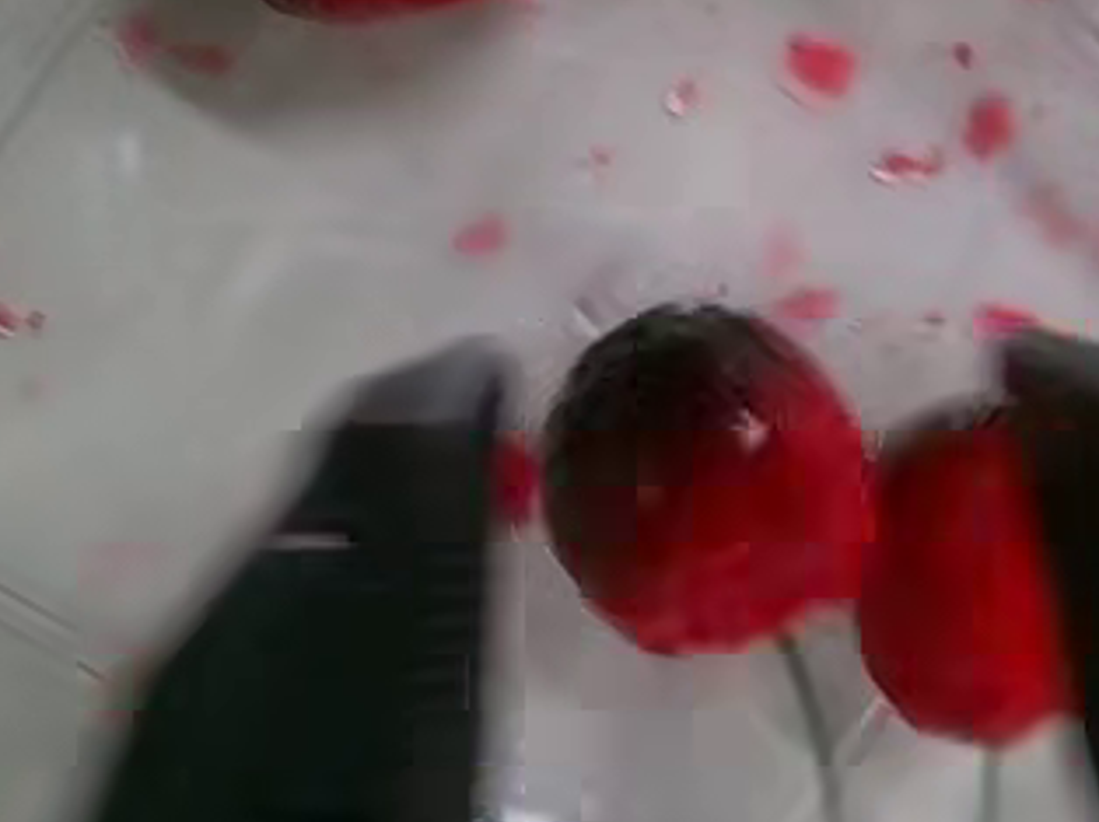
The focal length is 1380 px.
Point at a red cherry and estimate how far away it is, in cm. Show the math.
Location: (701, 445)
Edge pixels: (692, 310), (721, 648)
Size in the image = √((721 − 692)² + (648 − 310)²) = 339 px
True size ≈ 2.6 cm
Distance from the camera = focal length × true size / size in the image = 1380 × 2.6 / 339 = 10.6 cm
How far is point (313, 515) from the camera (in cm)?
7.7
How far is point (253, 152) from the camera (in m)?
0.117
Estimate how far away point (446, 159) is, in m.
0.121
